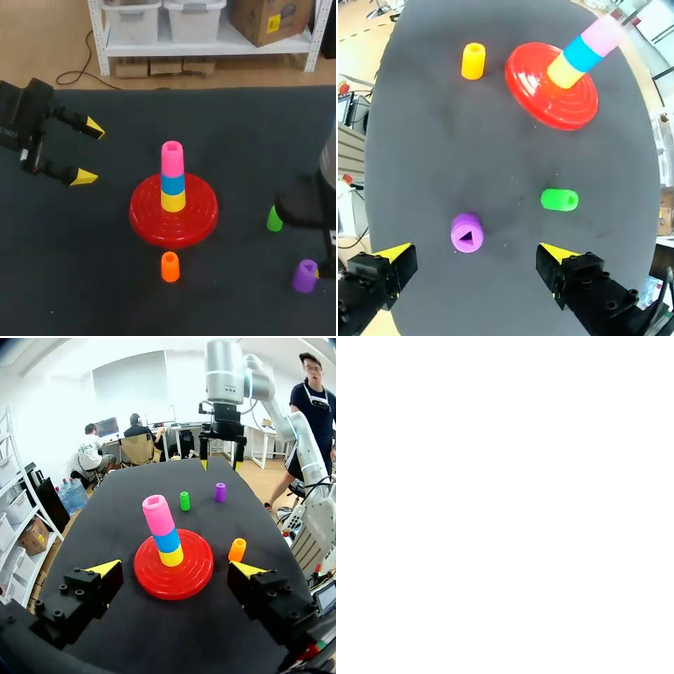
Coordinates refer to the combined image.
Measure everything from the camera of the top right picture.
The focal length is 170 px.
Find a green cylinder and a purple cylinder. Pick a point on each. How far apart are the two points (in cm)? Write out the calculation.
Green cylinder: at (559, 200), depth ~ 18.1 cm
Purple cylinder: at (467, 233), depth ~ 16.5 cm
Difference across the image ~ 10.8 cm
Depth difference = 18.1 - 16.5 = 1.6 cm
Distance = sqrt(difference across the image**2 + depth difference**2) = sqrt(10.8**2 + 1.6**2) = 10.9 cm
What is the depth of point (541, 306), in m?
0.226
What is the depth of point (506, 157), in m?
0.220
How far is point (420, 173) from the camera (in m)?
0.207
